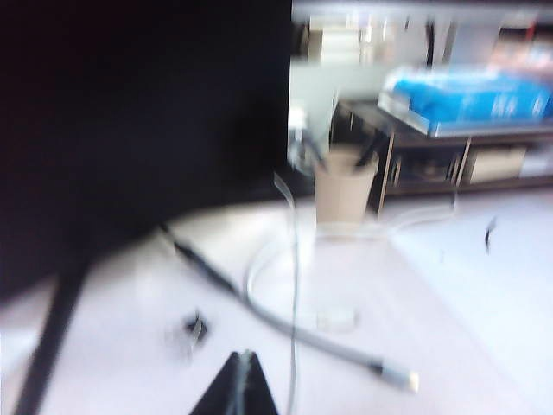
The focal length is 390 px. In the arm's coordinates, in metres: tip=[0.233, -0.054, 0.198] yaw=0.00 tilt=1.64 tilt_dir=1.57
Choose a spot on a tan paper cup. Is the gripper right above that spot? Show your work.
Tan paper cup: pixel (342, 189)
Spot straight below the gripper: below the picture
Gap right in the picture ≈ 0.073 m
Gap up in the picture ≈ 0.331 m
Picture right, in the arm's axes = (cos(yaw), sin(yaw)) = (cos(0.00), sin(0.00)) = (1.000, 0.000)
Picture up, in the arm's axes = (-sin(yaw), cos(yaw)) = (0.000, 1.000)
Move = gap right × picture right + gap up × picture up = 0.073 × (1.000, 0.000) + 0.331 × (0.000, 1.000) = (0.073, 0.331) m
New position = tip + move = (0.233, -0.054) + (0.073, 0.331) = (0.306, 0.277) m
Distance to move = √(0.073² + 0.331²) = 0.339 m
Lined up (within 0.02 m)? 0.339 ≥ 0.02, so no
